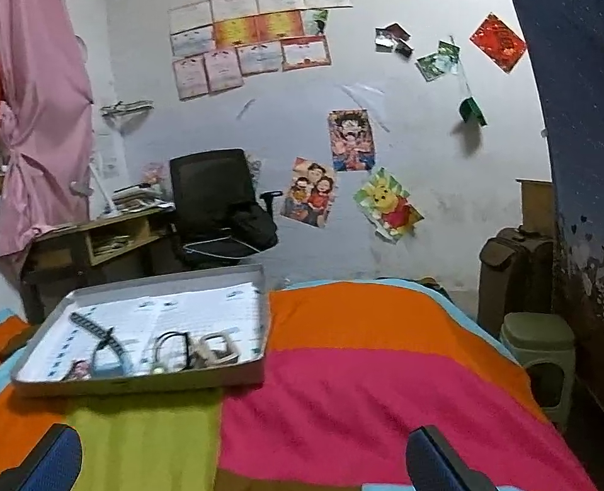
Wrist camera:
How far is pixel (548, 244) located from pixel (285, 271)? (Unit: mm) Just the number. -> 1560
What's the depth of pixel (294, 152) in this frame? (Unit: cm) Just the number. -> 225
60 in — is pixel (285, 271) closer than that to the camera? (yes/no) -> no
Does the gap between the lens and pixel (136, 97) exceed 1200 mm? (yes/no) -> yes
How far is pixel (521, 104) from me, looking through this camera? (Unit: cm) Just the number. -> 209
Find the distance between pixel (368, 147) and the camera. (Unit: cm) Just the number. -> 222
